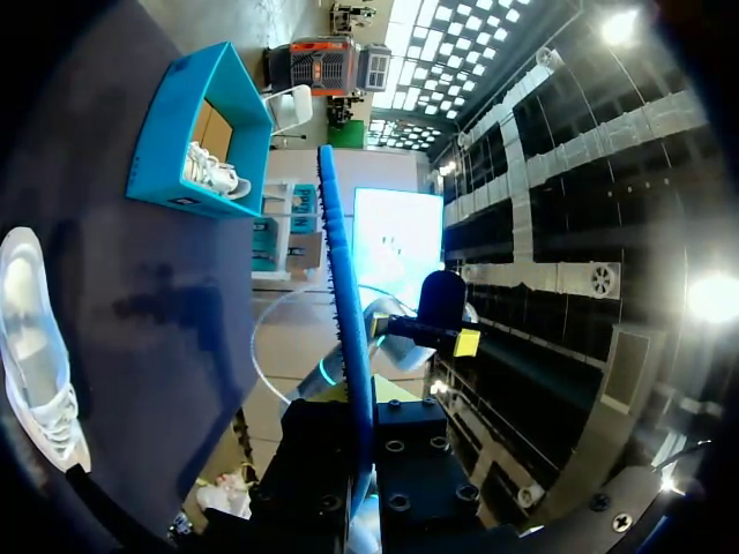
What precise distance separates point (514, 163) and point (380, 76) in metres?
3.565

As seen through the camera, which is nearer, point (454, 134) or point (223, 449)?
point (223, 449)

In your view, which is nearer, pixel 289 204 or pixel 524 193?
pixel 289 204

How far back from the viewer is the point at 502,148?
14.900ft

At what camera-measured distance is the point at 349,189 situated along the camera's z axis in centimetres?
227.4

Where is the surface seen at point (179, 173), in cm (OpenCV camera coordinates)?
(-26.1, -15.2, 23.9)

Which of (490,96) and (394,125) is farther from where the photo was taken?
(394,125)

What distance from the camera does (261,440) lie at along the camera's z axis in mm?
2047

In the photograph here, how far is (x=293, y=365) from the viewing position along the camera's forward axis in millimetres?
2077

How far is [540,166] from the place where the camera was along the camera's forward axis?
133.56 inches

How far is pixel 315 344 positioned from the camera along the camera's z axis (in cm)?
210.4

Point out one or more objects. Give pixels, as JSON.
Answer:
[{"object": "insole", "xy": [345, 335]}]

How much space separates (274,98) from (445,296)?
3712 millimetres

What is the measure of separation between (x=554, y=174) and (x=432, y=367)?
20.111ft

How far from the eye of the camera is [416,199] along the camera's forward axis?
5.430ft

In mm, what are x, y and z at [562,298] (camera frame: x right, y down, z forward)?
(3388, 267, 3230)

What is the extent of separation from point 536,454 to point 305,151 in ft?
19.825

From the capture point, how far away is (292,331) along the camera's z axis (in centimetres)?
210.7
